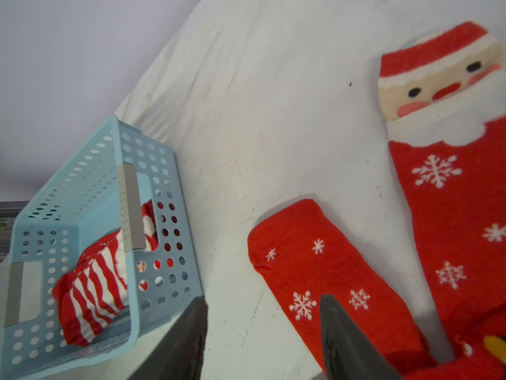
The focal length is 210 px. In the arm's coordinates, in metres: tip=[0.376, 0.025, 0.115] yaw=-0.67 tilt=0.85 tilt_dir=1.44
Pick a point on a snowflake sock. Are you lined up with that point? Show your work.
Snowflake sock: pixel (305, 259)
Going straight down, the gripper lands at: (319, 278)
Offset right in the picture ≈ -0.011 m
Offset up in the picture ≈ 0.013 m
Picture right, in the arm's axes = (cos(yaw), sin(yaw)) = (cos(-0.67), sin(-0.67)) = (0.784, -0.621)
Picture up, in the arm's axes = (-sin(yaw), cos(yaw)) = (0.621, 0.784)
Move = offset right × picture right + offset up × picture up = -0.011 × (0.784, -0.621) + 0.013 × (0.621, 0.784) = (-0.001, 0.017) m
Target = tip + move = (0.376, 0.025) + (-0.001, 0.017) = (0.375, 0.042) m
Distance to move = √((-0.001)² + 0.017²) = 0.017 m
Lined up (within 0.02 m)? 0.017 < 0.02, so yes
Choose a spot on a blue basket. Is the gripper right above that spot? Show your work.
Blue basket: pixel (88, 201)
Going straight down, the gripper lands at: (319, 278)
Offset right in the picture ≈ -0.368 m
Offset up in the picture ≈ 0.083 m
Picture right, in the arm's axes = (cos(yaw), sin(yaw)) = (cos(-0.67), sin(-0.67)) = (0.784, -0.621)
Picture up, in the arm's axes = (-sin(yaw), cos(yaw)) = (0.621, 0.784)
Move = offset right × picture right + offset up × picture up = -0.368 × (0.784, -0.621) + 0.083 × (0.621, 0.784) = (-0.237, 0.294) m
Target = tip + move = (0.376, 0.025) + (-0.237, 0.294) = (0.139, 0.319) m
Distance to move = √((-0.237)² + 0.294²) = 0.378 m
Lined up (within 0.02 m)? 0.378 ≥ 0.02, so no
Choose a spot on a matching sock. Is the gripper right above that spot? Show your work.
Matching sock: pixel (90, 290)
Going straight down, the gripper lands at: (319, 278)
Offset right in the picture ≈ -0.299 m
Offset up in the picture ≈ -0.037 m
Picture right, in the arm's axes = (cos(yaw), sin(yaw)) = (cos(-0.67), sin(-0.67)) = (0.784, -0.621)
Picture up, in the arm's axes = (-sin(yaw), cos(yaw)) = (0.621, 0.784)
Move = offset right × picture right + offset up × picture up = -0.299 × (0.784, -0.621) + (-0.037) × (0.621, 0.784) = (-0.257, 0.157) m
Target = tip + move = (0.376, 0.025) + (-0.257, 0.157) = (0.119, 0.182) m
Distance to move = √((-0.257)² + 0.157²) = 0.301 m
Lined up (within 0.02 m)? 0.301 ≥ 0.02, so no
